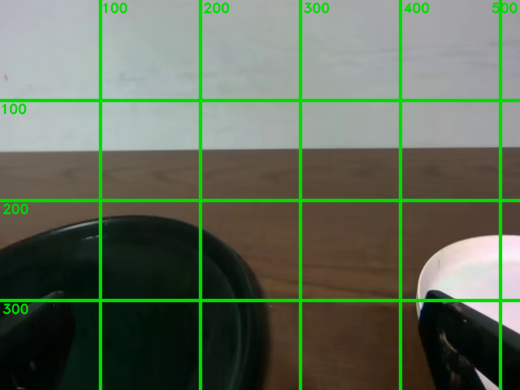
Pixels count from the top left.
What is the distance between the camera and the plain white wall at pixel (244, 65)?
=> 0.556 meters
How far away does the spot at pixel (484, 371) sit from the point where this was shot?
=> 0.074 meters
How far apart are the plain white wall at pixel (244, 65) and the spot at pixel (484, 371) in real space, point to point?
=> 0.544 meters
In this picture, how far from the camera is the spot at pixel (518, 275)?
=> 0.305 meters
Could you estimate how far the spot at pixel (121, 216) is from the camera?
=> 0.440 meters
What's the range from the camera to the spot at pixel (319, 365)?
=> 0.265 meters
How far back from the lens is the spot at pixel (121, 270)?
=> 0.374 meters
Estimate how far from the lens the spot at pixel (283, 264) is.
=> 0.363 meters
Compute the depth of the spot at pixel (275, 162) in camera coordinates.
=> 0.566 meters
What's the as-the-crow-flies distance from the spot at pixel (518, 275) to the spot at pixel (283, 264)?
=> 0.202 meters
